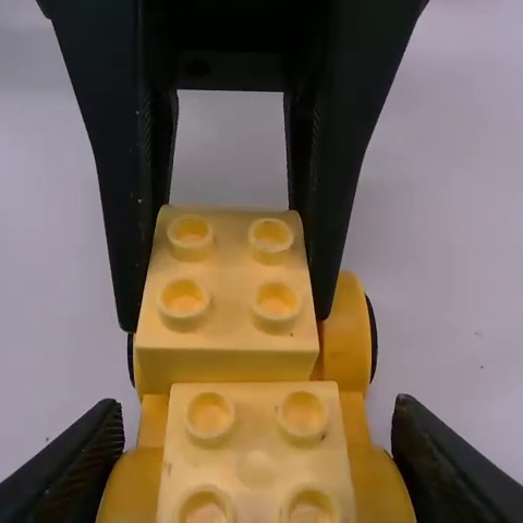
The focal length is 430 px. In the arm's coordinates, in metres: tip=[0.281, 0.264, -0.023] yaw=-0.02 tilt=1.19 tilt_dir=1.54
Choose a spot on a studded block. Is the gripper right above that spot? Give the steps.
Studded block: at (255, 436)
Going straight down, the gripper lands at: (256, 423)
Error right in the image: about -0.001 m
Error up in the image: about -0.010 m
Image right, in the arm's axes = (cos(yaw), sin(yaw)) = (cos(-0.02), sin(-0.02)) = (1.000, -0.020)
Image up, in the arm's axes = (-sin(yaw), cos(yaw)) = (0.020, 1.000)
Move = error right * image right + error up * image up = -0.001 * (1.000, -0.020) + (-0.010) * (0.020, 1.000) = (-0.001, -0.010) m
New position = tip + move = (0.281, 0.264) + (-0.001, -0.010) = (0.280, 0.254) m
Length of the move = sqrt((-0.001)^2 + (-0.010)^2) = 0.010 m
Lined up (within 0.02 m)? 0.010 < 0.02, so yes
